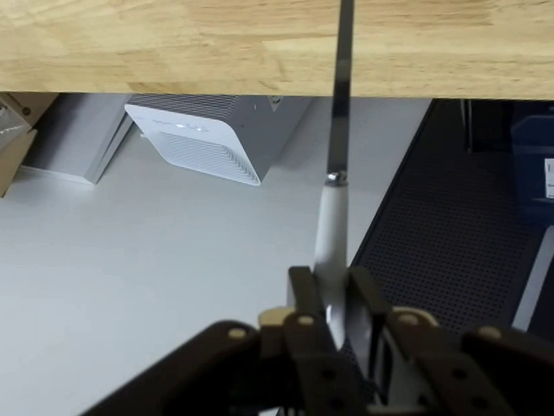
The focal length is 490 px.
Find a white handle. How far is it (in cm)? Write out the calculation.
Position in the image: (331, 238)
Endpoints: (314, 265), (346, 266)
Size in the image = √((346 - 314)² + (266 - 265)²) = 32 px
Real size ≈ 1.0 cm
Distance from the camera = focal length × real size / size in the image = 490 × 1.0 / 32 = 15.3 cm
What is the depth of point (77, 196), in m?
1.70
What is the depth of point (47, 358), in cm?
135.3
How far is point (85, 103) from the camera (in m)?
1.86
